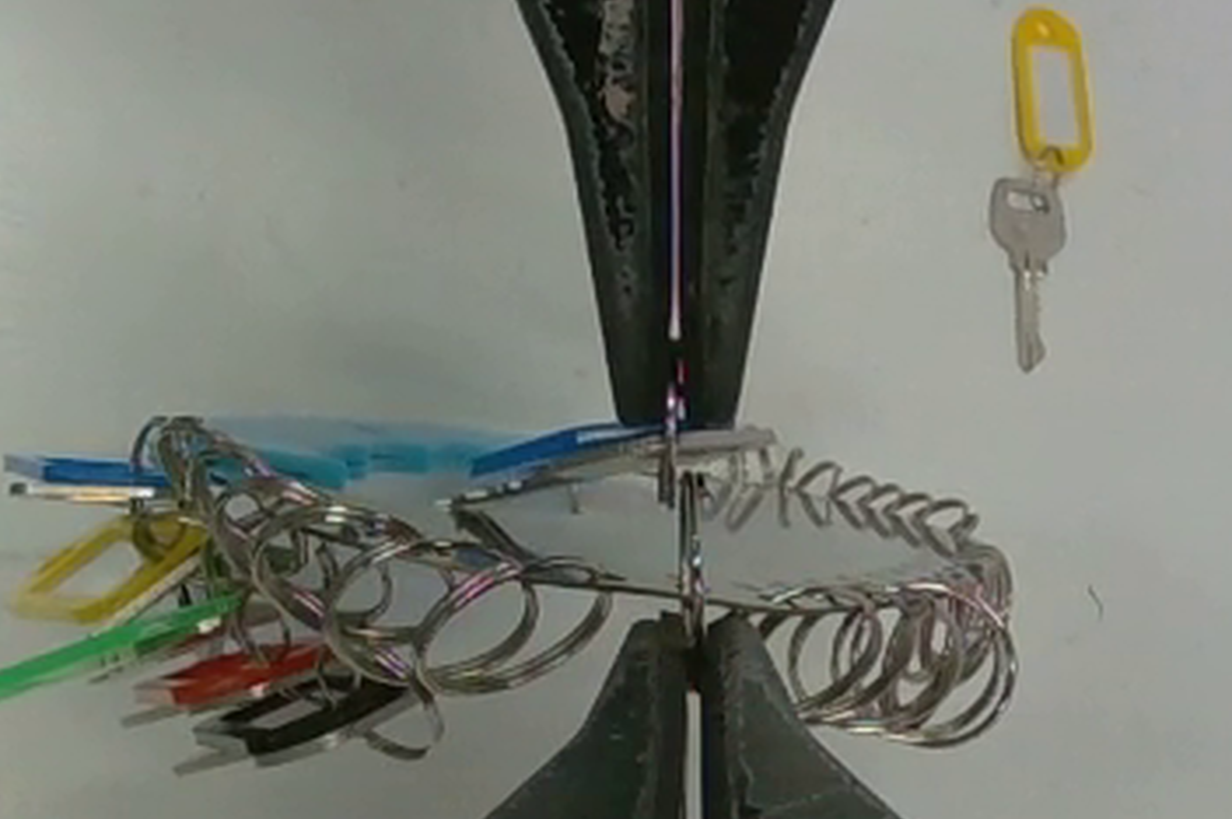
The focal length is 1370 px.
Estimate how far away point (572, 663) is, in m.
0.293
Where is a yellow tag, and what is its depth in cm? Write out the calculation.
Pixel: (1041, 33)
Edges: (1045, 7), (1059, 171)
Size in the image = sqrt((1059 - 1045)^2 + (171 - 7)^2) = 165 px
Physical size: about 4.8 cm
Distance = focal length * physical size / size in the image = 1370 * 4.8 / 165 = 39.9 cm
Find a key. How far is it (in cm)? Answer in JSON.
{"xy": [1023, 204], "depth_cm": 37.2}
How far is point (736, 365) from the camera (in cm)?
13.4
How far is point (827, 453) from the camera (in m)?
0.332
